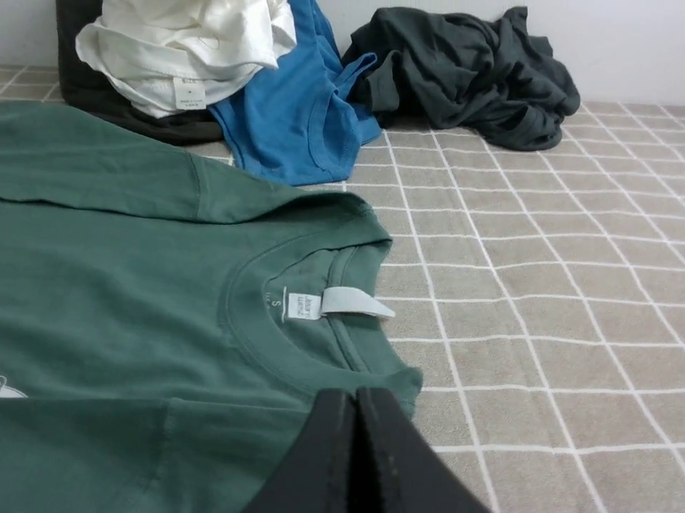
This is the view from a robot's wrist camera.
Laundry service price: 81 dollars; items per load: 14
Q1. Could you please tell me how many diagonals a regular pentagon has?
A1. Five diagonals

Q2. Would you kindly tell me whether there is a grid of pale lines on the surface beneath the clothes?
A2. Yes, there is.

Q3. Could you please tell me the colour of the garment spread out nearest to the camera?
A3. The garment nearest to the camera is dark green.

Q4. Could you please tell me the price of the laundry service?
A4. The laundry service price is 81 dollars.

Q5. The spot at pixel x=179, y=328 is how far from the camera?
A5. 14.2 inches

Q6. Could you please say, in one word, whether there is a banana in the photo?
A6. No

